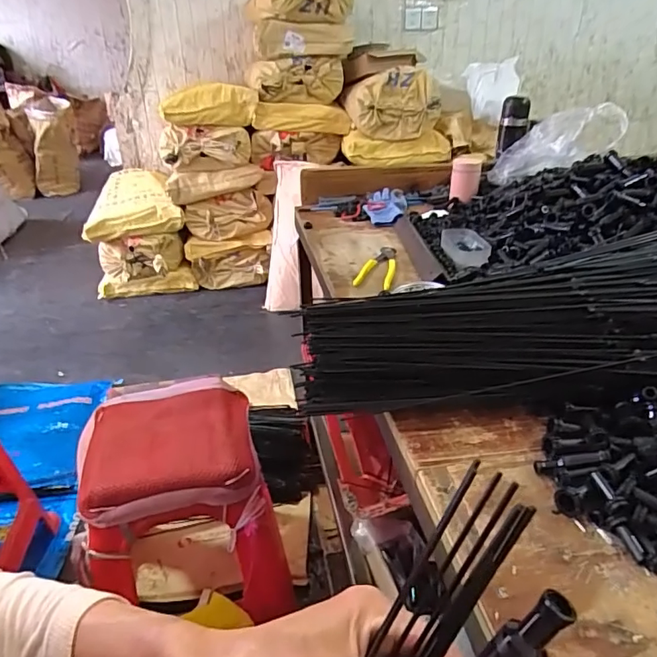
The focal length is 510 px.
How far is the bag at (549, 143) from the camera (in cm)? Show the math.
Opposite edges: (487, 173), (628, 120)
Actual size: about 33.1 cm
Apparent size = sqrt((628 - 487)^2 + (173 - 120)^2) = 151 px
Depth = focal length * actual size / apparent size = 510 * 33.1 / 151 = 111.8 cm
